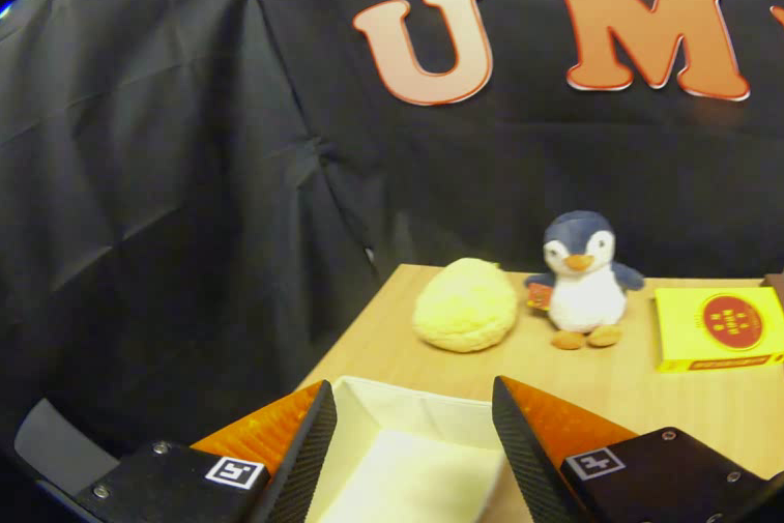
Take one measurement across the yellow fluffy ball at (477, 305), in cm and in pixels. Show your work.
Physical size ≈ 16.0 cm
Edge pixels: (413, 305), (518, 305)
Size in the image = 518 - 413 = 105 px
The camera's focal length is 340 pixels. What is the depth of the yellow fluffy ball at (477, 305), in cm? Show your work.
Depth = focal length × physical size / size in the image = 340 × 16.0 / 105 = 51.8 cm
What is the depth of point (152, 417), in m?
0.605
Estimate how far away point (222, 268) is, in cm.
82.0
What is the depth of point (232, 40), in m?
0.705
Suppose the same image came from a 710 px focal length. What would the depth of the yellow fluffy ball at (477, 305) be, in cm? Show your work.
Depth = focal length × physical size / size in the image = 710 × 16.0 / 105 = 108.2 cm
